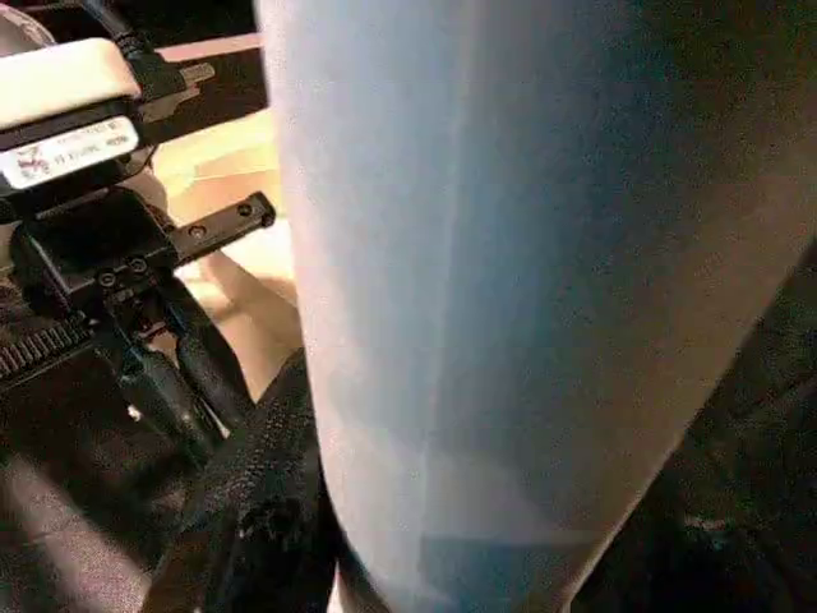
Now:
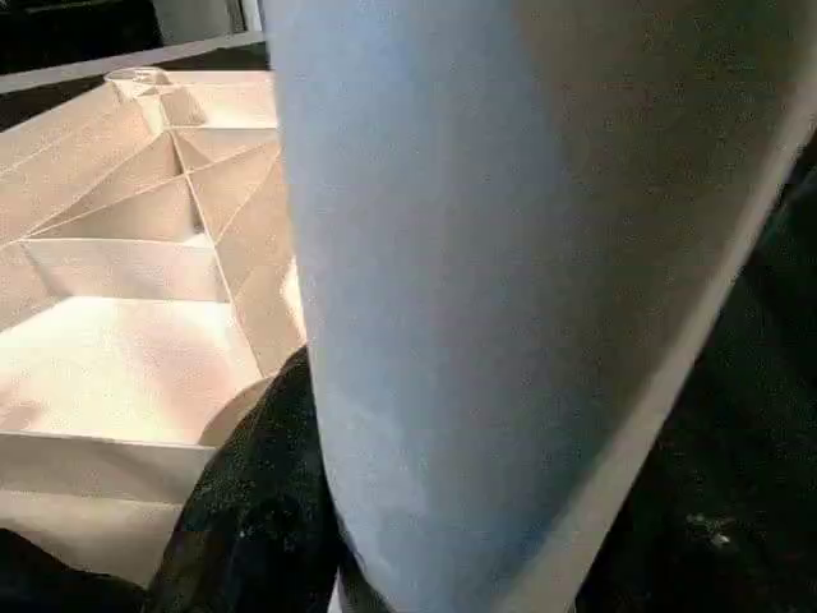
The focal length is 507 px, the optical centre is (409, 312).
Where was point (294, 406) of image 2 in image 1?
on the gripper
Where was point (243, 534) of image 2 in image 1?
on the gripper
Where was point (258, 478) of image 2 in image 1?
on the gripper
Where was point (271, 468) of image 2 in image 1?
on the gripper
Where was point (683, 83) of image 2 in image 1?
on the gripper
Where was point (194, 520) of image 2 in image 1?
on the gripper
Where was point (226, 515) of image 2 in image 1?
on the gripper
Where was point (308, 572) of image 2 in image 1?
on the gripper
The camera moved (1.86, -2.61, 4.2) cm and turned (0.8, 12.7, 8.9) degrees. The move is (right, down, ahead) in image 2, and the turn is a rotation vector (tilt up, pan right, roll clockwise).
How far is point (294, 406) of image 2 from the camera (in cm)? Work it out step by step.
In image 1: it moves with the camera, so can't triangulate
Depth by eye ≈ 7.9 cm
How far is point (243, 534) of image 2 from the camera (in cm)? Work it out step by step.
In image 1: it moves with the camera, so can't triangulate
Depth by eye ≈ 6.0 cm
